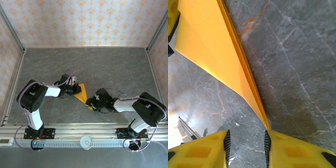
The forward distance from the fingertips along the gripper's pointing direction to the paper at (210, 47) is 4.0 centimeters.
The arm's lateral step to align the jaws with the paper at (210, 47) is 2.9 centimeters left.
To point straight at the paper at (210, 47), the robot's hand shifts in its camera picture up.
